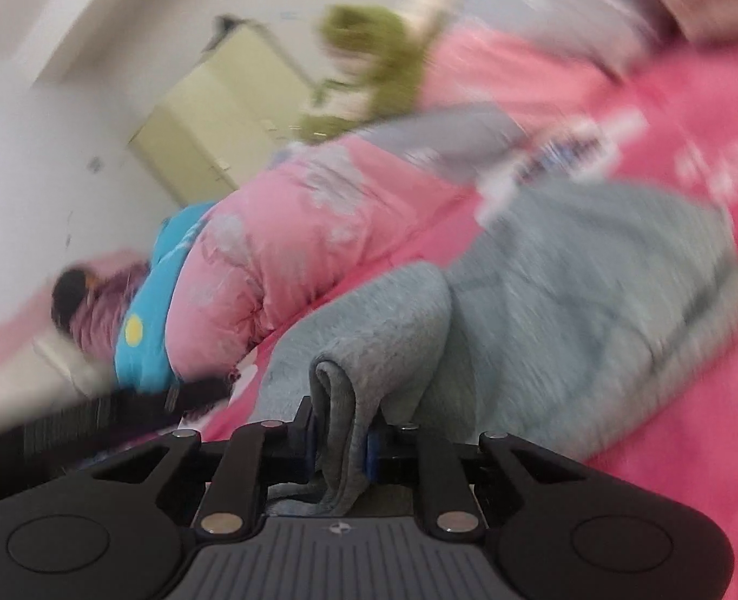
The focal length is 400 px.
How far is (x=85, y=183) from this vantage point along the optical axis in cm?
163.1

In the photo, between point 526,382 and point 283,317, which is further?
point 283,317

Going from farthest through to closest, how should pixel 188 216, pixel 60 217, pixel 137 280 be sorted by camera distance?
pixel 60 217 → pixel 137 280 → pixel 188 216

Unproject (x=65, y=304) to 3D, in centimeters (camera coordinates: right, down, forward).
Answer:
(-96.8, 0.8, 103.0)

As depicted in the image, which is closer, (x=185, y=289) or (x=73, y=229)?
(x=185, y=289)

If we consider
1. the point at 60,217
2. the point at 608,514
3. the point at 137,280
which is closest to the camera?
the point at 608,514

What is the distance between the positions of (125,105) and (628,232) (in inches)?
124.63

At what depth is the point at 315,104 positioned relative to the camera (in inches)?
25.35

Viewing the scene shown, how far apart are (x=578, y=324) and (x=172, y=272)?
2.324 ft

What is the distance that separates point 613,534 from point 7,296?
5.235ft

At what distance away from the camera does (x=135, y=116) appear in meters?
2.340

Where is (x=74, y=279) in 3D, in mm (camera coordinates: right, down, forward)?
(-947, -73, 1058)

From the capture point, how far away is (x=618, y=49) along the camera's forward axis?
43.5cm

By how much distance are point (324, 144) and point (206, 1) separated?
2.607 metres

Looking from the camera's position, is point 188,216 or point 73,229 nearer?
point 188,216

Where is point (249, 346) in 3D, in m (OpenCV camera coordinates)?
(-0.198, 0.077, 0.652)

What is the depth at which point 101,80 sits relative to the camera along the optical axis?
2.179m

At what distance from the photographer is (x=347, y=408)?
122mm

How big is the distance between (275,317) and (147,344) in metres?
0.258

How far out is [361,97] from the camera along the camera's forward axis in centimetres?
52.8

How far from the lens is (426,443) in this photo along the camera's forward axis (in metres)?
0.089

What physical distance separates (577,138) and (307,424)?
1.624 ft

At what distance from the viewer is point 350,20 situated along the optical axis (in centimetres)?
45.3
